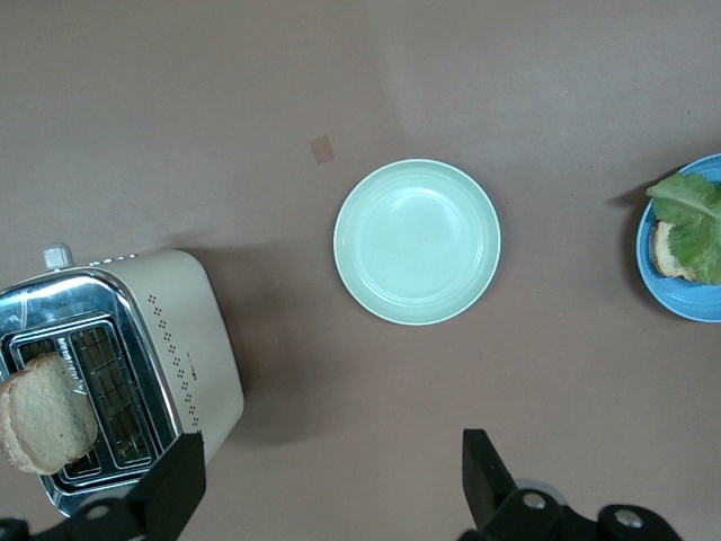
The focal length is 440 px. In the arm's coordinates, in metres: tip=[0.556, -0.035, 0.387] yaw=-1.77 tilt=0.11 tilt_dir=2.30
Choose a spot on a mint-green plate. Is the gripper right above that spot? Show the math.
Mint-green plate: pixel (417, 242)
Spot straight below the gripper: (376, 270)
Error right in the image ~ 0.050 m
Error up in the image ~ 0.034 m
Image right, in the arm's axes = (cos(yaw), sin(yaw)) = (cos(-1.77), sin(-1.77)) = (-0.198, -0.980)
Image up, in the arm's axes = (-sin(yaw), cos(yaw)) = (0.980, -0.198)
Move = error right * image right + error up * image up = 0.050 * (-0.198, -0.980) + 0.034 * (0.980, -0.198) = (0.023, -0.056) m
Goal = tip + move = (0.556, -0.035) + (0.023, -0.056) = (0.579, -0.091) m
Distance to move = sqrt(0.023**2 + (-0.056)**2) = 0.061 m
Lined up (within 0.02 m)? 0.061 >= 0.02, so no
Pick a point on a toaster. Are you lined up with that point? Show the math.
Toaster: pixel (124, 372)
Spot straight below the gripper: (376, 270)
Error right in the image ~ -0.226 m
Error up in the image ~ -0.064 m
Image right, in the arm's axes = (cos(yaw), sin(yaw)) = (cos(-1.77), sin(-1.77)) = (-0.198, -0.980)
Image up, in the arm's axes = (-sin(yaw), cos(yaw)) = (0.980, -0.198)
Move = error right * image right + error up * image up = -0.226 * (-0.198, -0.980) + (-0.064) * (0.980, -0.198) = (-0.018, 0.234) m
Goal = tip + move = (0.556, -0.035) + (-0.018, 0.234) = (0.538, 0.199) m
Distance to move = sqrt((-0.018)**2 + 0.234**2) = 0.235 m
Lined up (within 0.02 m)? 0.235 >= 0.02, so no
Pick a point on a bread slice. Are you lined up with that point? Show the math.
Bread slice: pixel (46, 413)
Spot straight below the gripper: (376, 270)
Error right in the image ~ -0.292 m
Error up in the image ~ -0.096 m
Image right, in the arm's axes = (cos(yaw), sin(yaw)) = (cos(-1.77), sin(-1.77)) = (-0.198, -0.980)
Image up, in the arm's axes = (-sin(yaw), cos(yaw)) = (0.980, -0.198)
Move = error right * image right + error up * image up = -0.292 * (-0.198, -0.980) + (-0.096) * (0.980, -0.198) = (-0.036, 0.305) m
Goal = tip + move = (0.556, -0.035) + (-0.036, 0.305) = (0.520, 0.270) m
Distance to move = sqrt((-0.036)**2 + 0.305**2) = 0.307 m
Lined up (within 0.02 m)? 0.307 >= 0.02, so no
